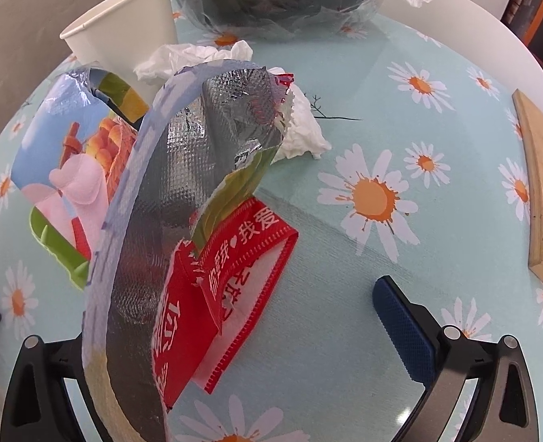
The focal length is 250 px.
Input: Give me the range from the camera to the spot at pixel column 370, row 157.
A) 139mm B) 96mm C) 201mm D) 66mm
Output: A
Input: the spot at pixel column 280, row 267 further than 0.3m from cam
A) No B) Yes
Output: A
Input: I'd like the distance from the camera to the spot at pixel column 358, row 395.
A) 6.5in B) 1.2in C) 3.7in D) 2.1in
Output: C
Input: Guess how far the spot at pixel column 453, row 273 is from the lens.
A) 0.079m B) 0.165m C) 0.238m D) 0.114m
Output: D
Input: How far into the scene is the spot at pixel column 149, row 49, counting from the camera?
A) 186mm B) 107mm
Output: B
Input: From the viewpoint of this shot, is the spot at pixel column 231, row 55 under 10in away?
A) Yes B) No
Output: A
